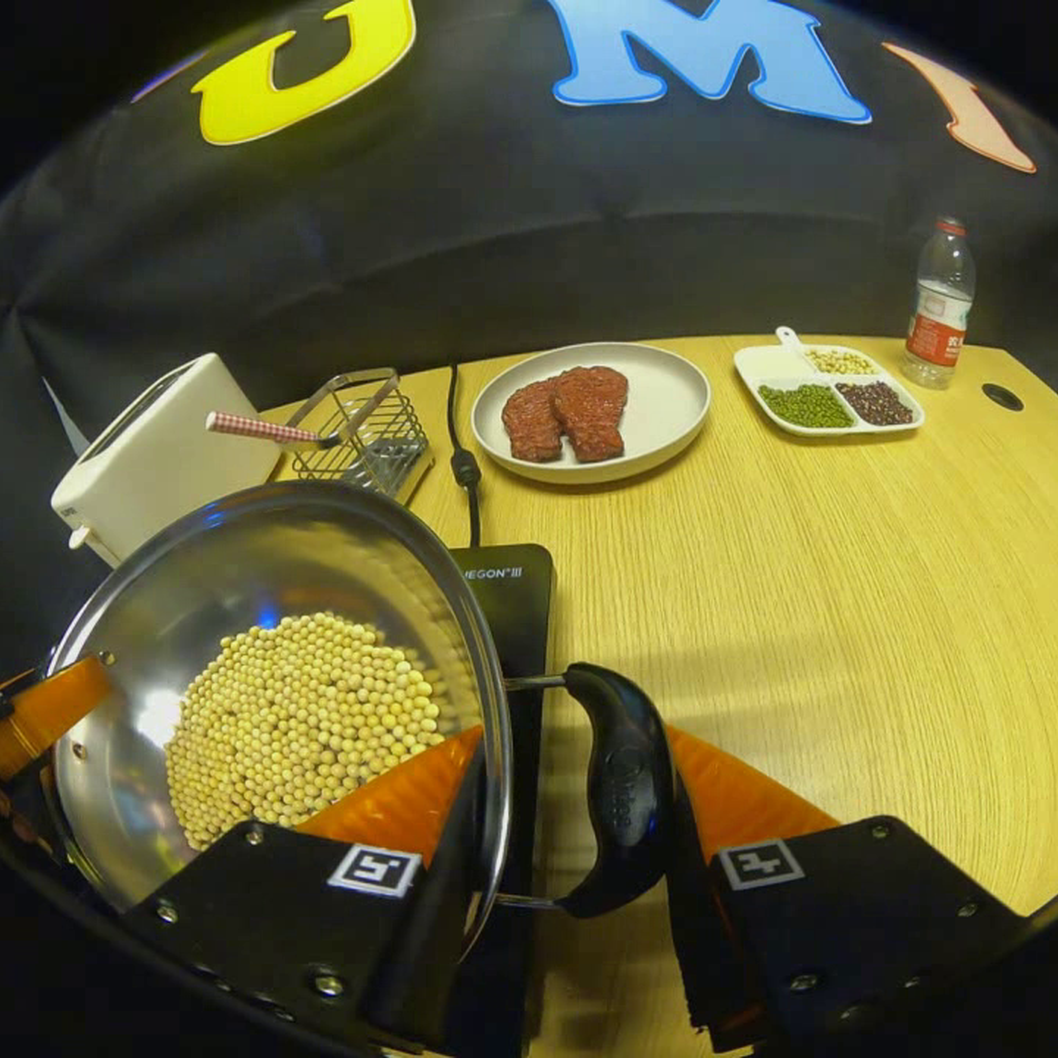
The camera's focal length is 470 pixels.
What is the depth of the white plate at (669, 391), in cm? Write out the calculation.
Real span ≈ 20.4 cm
Edge pixels: (472, 412), (706, 412)
Span in pixels = 706 − 472 = 234 px
Depth = focal length × real span ÷ span in pixels = 470 × 20.4 ÷ 234 = 41.0 cm
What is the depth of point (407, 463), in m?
0.379
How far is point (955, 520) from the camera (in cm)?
26.0
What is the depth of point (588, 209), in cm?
37.7
